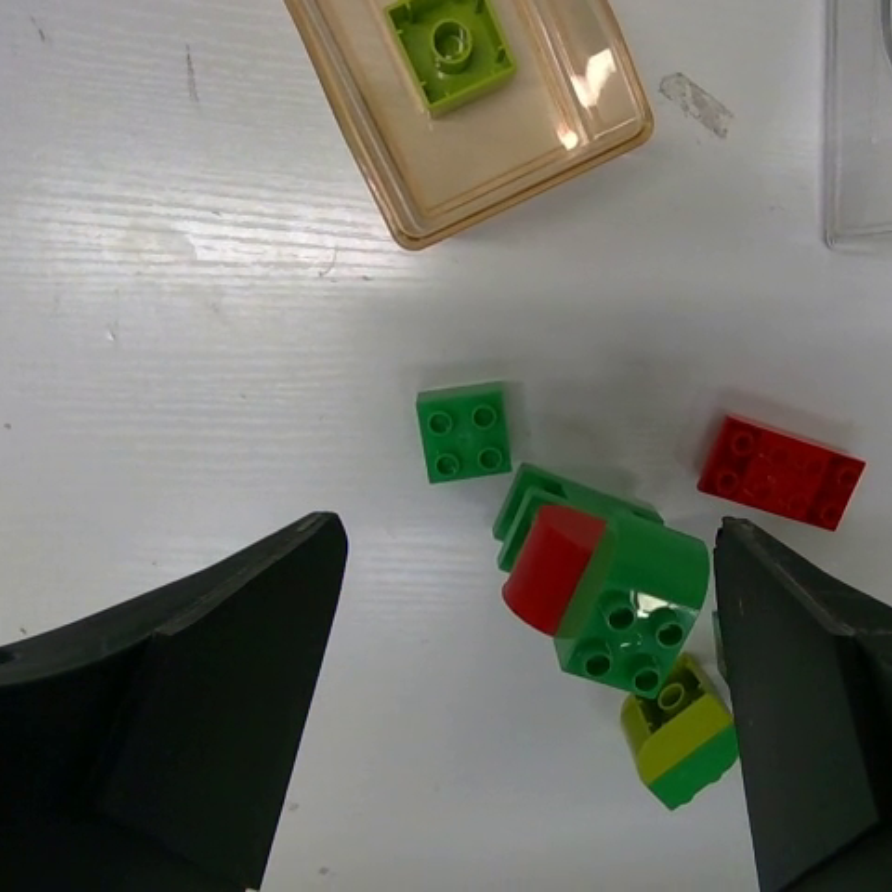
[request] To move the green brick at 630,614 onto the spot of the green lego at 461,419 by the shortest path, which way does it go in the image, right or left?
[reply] left
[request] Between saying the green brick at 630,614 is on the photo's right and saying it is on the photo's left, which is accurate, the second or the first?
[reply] the first
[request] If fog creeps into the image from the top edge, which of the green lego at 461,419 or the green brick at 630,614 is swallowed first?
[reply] the green lego
